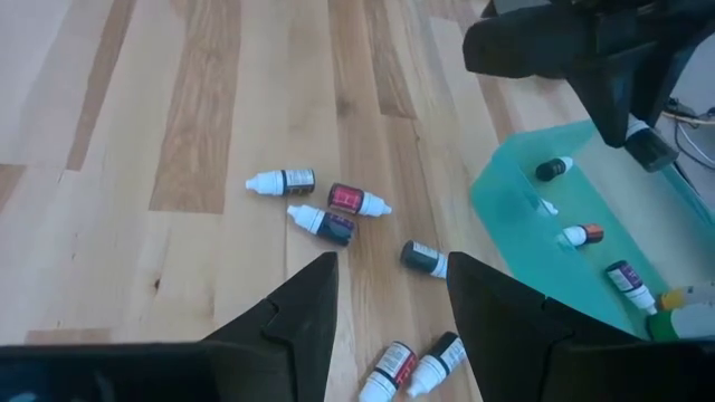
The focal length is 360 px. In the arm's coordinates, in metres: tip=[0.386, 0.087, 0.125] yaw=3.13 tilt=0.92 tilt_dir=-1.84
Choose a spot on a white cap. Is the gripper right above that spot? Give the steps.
White cap: at (373, 208)
Going straight down, the gripper lands at: (304, 340)
Offset right in the image: about 0.043 m
Offset up in the image: about 0.096 m
Image right, in the arm's axes = (cos(yaw), sin(yaw)) = (cos(3.13), sin(3.13)) = (-1.000, 0.012)
Image up, in the arm's axes = (-sin(yaw), cos(yaw)) = (-0.012, -1.000)
Move = offset right * image right + offset up * image up = 0.043 * (-1.000, 0.012) + 0.096 * (-0.012, -1.000) = (-0.044, -0.095) m
Target = tip + move = (0.386, 0.087) + (-0.044, -0.095) = (0.342, -0.008) m
Distance to move = sqrt((-0.044)^2 + (-0.095)^2) = 0.105 m
Lined up (within 0.02 m)? 0.105 >= 0.02, so no
